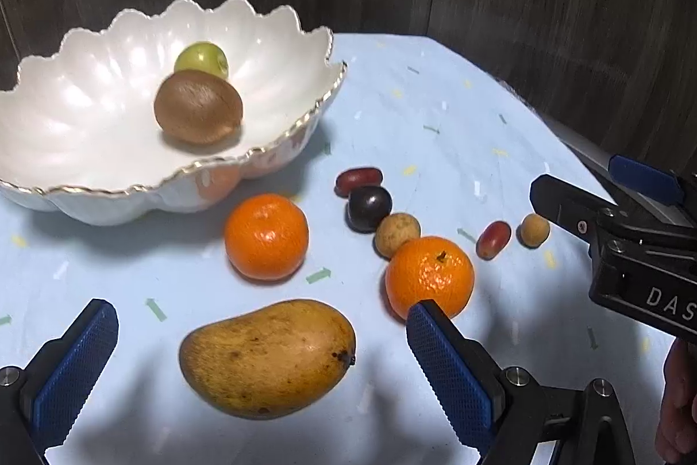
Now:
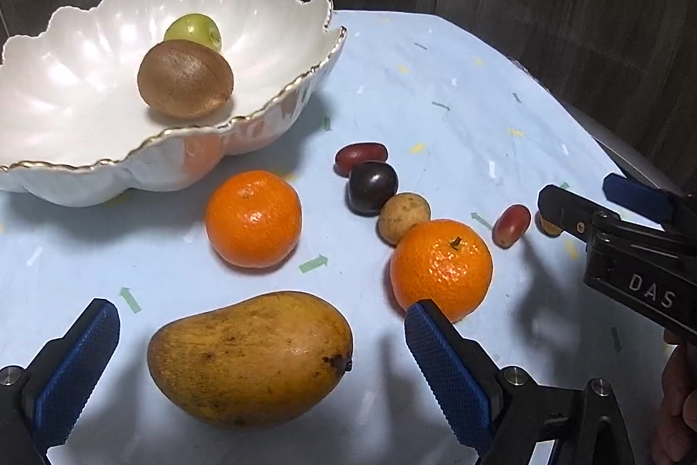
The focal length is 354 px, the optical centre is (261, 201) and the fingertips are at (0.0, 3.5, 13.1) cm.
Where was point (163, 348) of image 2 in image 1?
[194, 349]
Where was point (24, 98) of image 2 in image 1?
[40, 118]
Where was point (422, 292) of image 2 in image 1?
[413, 299]
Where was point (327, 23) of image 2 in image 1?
[328, 56]
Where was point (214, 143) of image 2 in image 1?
[234, 172]
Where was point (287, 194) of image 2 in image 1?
[296, 215]
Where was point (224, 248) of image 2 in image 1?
[242, 263]
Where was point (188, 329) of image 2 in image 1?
[215, 332]
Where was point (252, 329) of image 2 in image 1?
[272, 331]
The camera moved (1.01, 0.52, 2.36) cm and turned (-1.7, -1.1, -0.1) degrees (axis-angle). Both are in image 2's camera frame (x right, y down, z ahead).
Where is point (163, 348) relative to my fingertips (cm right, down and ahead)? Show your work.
Match in image 1: (194, 349)
Lens distortion: too large to triangulate
Estimated depth ≈ 11.7 cm
Right of the camera ≈ -3.6 cm
Down from the camera ≈ 5.3 cm
From the fingertips = (right, down, depth) − fingertips = (-3.6, 5.3, 11.7) − (0.0, 3.5, 13.1) = (-3.6, 1.8, -1.4) cm
Would the fingertips close on that exact spot? maybe
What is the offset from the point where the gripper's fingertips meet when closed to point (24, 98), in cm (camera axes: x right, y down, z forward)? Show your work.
Match in image 1: (40, 118)
Lens distortion: too large to triangulate
Estimated depth ≈ 24.0 cm
Right of the camera ≈ -19.9 cm
Down from the camera ≈ -8.7 cm
From the fingertips = (right, down, depth) − fingertips = (-19.9, -8.7, 24.0) − (0.0, 3.5, 13.1) = (-19.9, -12.2, 10.9) cm
Would the fingertips close on that exact spot? no
